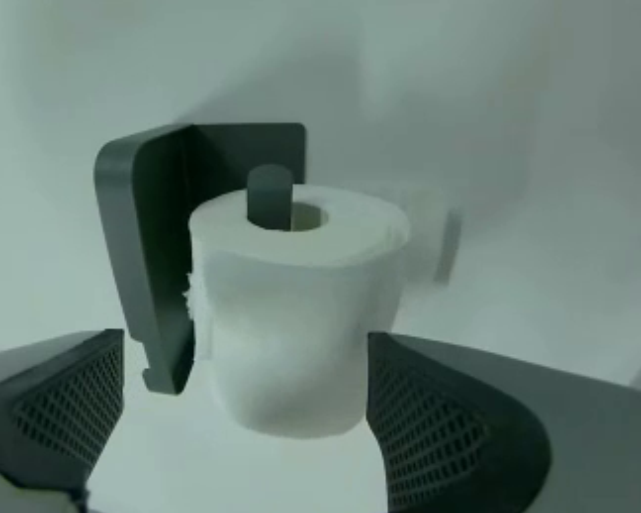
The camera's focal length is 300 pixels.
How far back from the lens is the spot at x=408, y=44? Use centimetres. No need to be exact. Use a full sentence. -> In camera coordinates, the spot at x=408, y=44 has a depth of 16 centimetres.
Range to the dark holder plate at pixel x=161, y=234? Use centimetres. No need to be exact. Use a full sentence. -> The dark holder plate at pixel x=161, y=234 has a depth from the camera of 14 centimetres.
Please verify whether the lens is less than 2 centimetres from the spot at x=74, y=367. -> no
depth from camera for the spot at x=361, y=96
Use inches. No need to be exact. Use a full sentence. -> From the viewpoint of this photo, the spot at x=361, y=96 is 7 inches away.
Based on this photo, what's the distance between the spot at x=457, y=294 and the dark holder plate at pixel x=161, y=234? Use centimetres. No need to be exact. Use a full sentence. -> The straight-line distance between the spot at x=457, y=294 and the dark holder plate at pixel x=161, y=234 is 24 centimetres.
